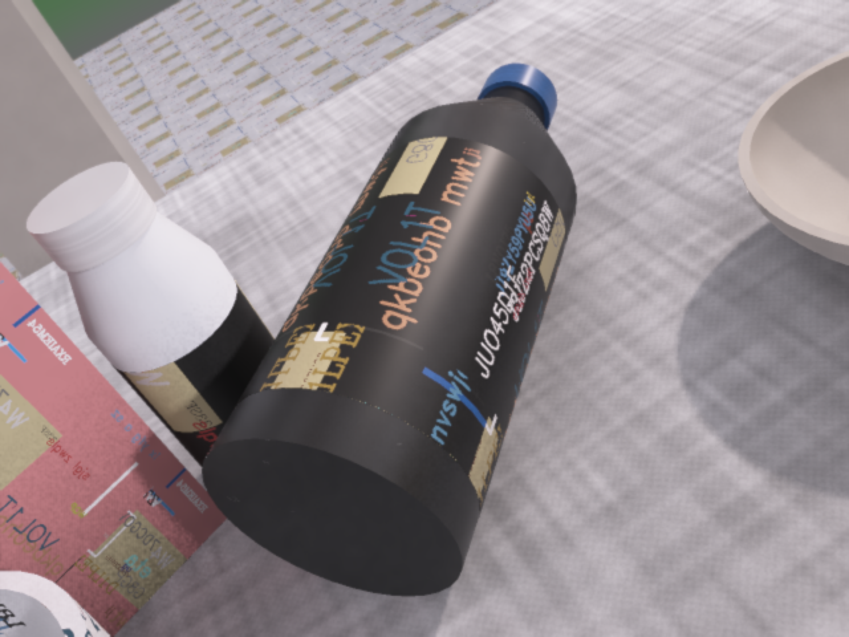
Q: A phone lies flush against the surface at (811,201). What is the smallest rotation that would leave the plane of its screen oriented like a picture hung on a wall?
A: about 54°
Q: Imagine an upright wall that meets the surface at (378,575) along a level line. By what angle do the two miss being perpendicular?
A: about 90°
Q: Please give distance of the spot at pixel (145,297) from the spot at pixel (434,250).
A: about 77 mm
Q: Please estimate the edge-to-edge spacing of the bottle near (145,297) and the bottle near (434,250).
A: about 4 mm
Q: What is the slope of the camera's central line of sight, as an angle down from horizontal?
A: about 38°
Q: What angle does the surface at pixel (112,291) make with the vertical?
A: about 20°
